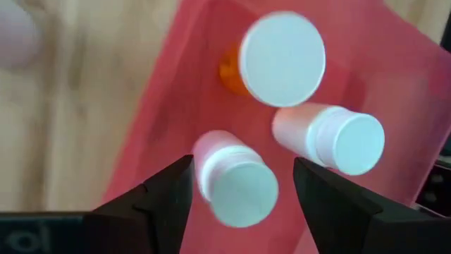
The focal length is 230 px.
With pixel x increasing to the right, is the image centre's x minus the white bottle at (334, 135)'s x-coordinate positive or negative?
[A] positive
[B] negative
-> B
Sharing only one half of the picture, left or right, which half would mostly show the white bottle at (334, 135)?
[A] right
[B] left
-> A
